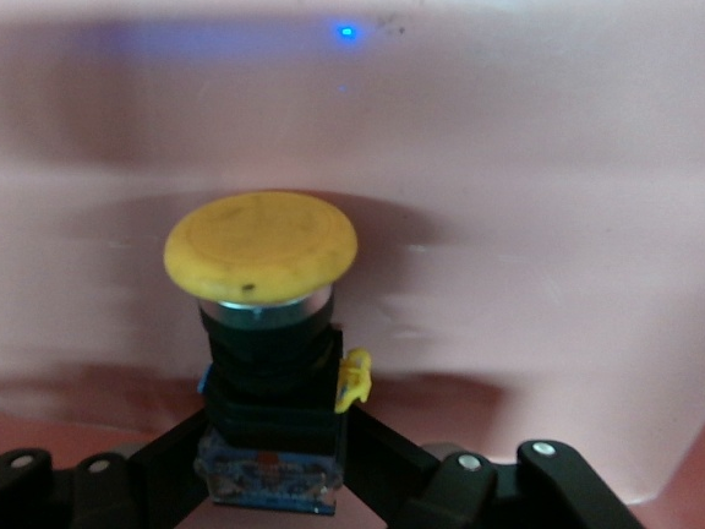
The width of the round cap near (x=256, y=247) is 0.039 m.
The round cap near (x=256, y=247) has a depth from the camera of 0.094 m.
